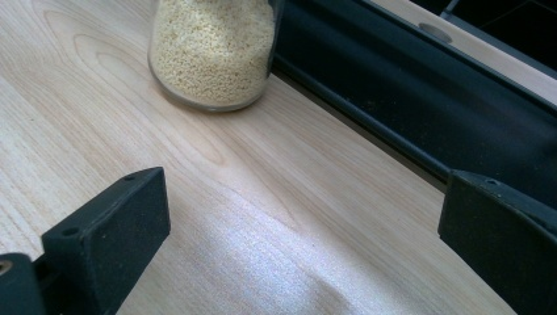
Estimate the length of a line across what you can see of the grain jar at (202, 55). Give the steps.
True span ~ 6.3 cm
Opposite edges: (147, 55), (272, 55)
Span in the image = 272 - 147 = 125 px
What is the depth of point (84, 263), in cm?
5.2
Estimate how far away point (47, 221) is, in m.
0.10
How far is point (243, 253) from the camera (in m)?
0.11
